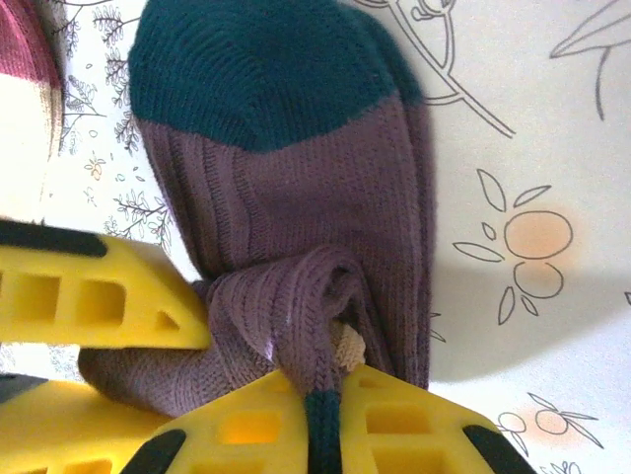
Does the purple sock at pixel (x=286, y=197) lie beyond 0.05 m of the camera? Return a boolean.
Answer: True
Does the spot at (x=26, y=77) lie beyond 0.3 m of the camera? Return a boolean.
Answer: False
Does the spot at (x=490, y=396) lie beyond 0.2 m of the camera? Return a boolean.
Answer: False
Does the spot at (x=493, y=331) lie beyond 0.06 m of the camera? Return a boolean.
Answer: True
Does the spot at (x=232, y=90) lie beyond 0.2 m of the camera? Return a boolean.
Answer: False
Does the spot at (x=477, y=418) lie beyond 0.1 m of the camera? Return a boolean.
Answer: False
